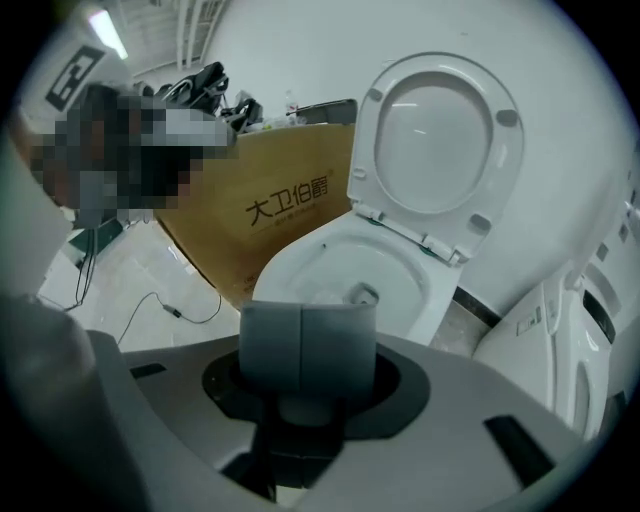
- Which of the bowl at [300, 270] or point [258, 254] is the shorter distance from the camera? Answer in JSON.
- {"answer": "bowl at [300, 270]"}
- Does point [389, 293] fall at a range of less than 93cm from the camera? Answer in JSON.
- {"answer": true}
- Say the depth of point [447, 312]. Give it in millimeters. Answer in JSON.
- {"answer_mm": 568}
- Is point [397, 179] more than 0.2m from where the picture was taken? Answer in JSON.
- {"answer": true}
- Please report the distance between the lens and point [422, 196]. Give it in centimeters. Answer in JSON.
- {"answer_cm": 28.1}
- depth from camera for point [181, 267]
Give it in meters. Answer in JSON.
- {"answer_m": 0.861}
